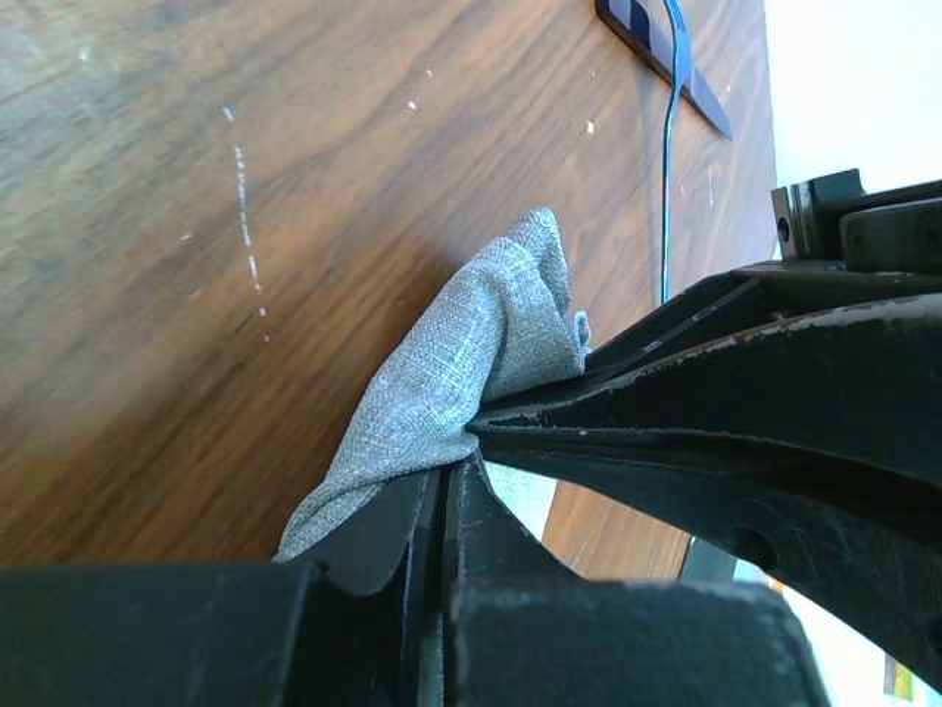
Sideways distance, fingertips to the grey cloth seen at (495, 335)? right: 0.012 m
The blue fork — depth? around 0.250 m
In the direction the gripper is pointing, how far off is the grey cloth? around 0.015 m
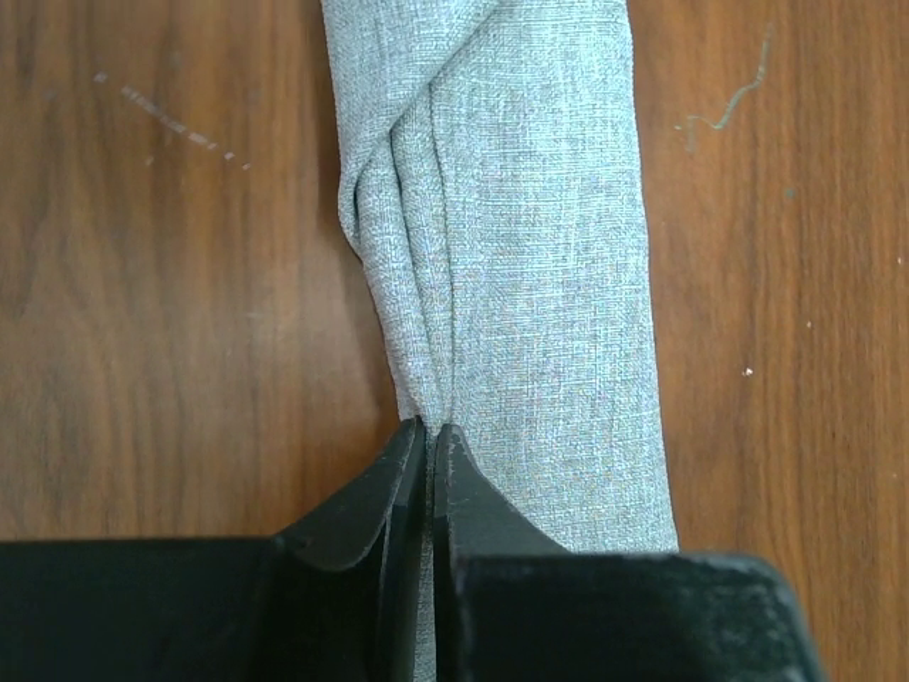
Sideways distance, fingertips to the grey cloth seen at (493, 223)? right: 0.017 m
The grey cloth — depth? around 0.153 m
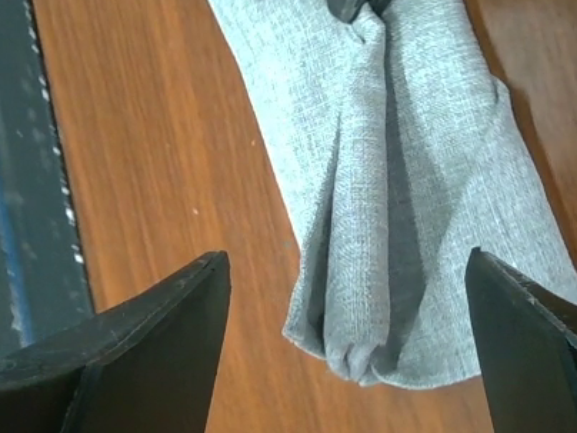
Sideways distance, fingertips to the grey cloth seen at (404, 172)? right: 0.021 m
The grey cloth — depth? around 0.203 m
